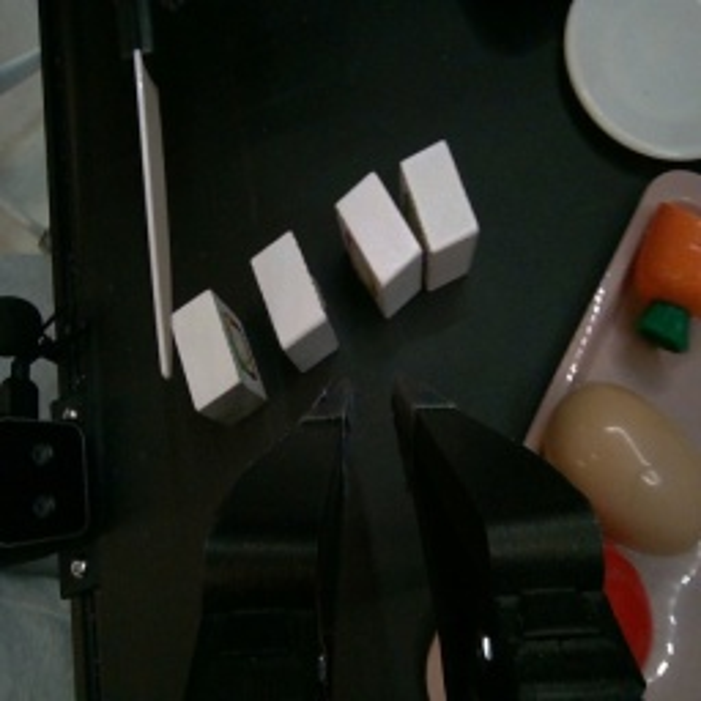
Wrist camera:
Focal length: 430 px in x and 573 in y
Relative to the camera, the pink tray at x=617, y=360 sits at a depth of 0.236 meters.
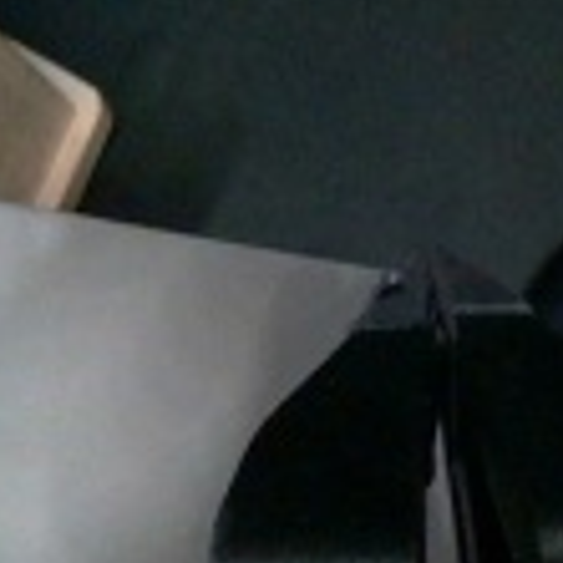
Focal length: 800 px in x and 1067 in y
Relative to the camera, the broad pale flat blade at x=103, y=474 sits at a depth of 0.143 meters.
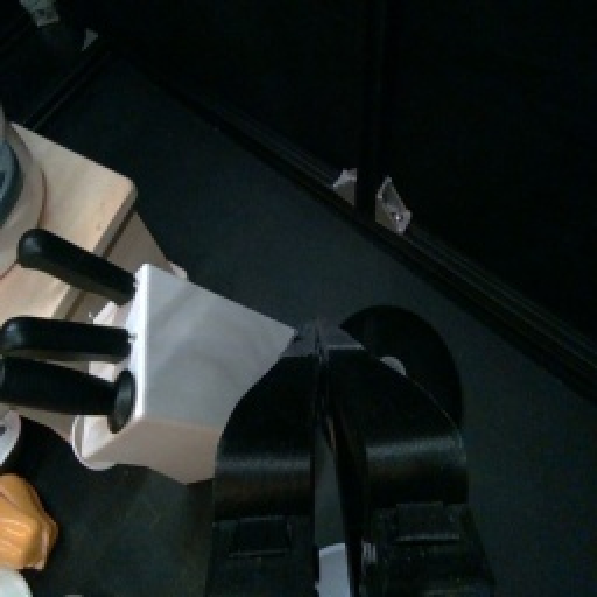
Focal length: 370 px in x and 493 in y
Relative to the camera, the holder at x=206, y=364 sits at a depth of 0.216 meters.
